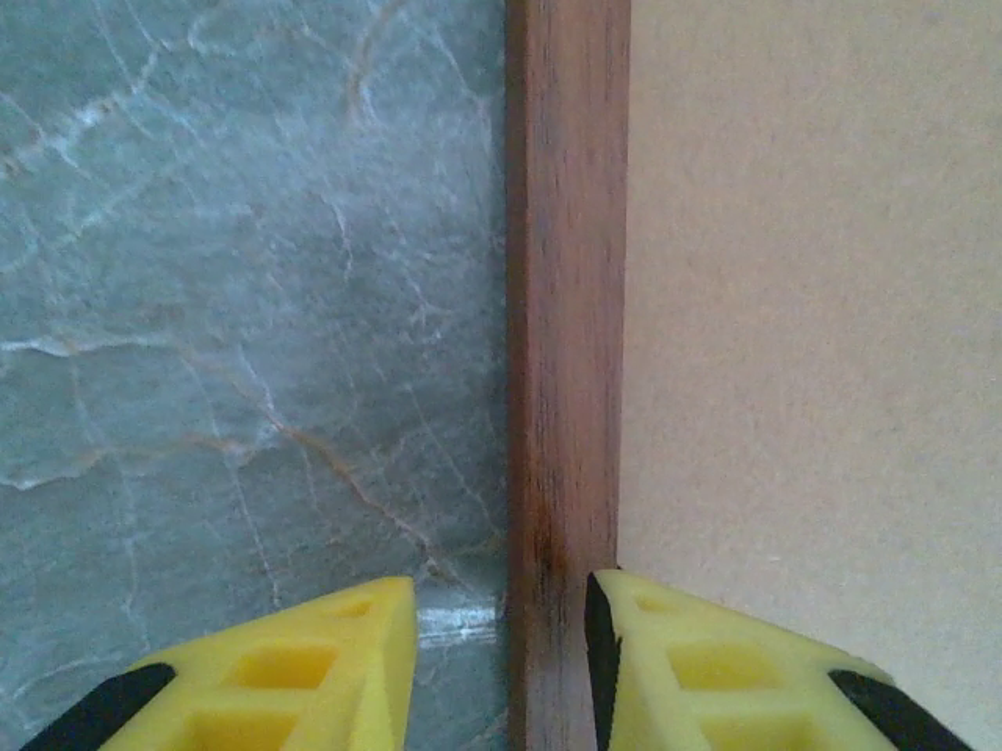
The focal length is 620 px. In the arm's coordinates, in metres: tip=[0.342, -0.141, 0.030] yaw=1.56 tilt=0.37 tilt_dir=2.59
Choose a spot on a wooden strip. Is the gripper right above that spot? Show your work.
Wooden strip: at (569, 46)
Where the gripper would land: (484, 561)
Offset right in the picture ≈ 0.012 m
Offset up in the picture ≈ 0.082 m
Picture right, in the arm's axes = (cos(yaw), sin(yaw)) = (cos(1.56), sin(1.56)) = (0.011, 1.000)
Picture up, in the arm's axes = (-sin(yaw), cos(yaw)) = (-1.000, 0.011)
Move = offset right × picture right + offset up × picture up = 0.012 × (0.011, 1.000) + 0.082 × (-1.000, 0.011) = (-0.082, 0.013) m
New position = tip + move = (0.342, -0.141) + (-0.082, 0.013) = (0.260, -0.128) m
Length of the move = √((-0.082)² + 0.013²) = 0.083 m
Lined up (within 0.02 m)? 0.083 ≥ 0.02, so no
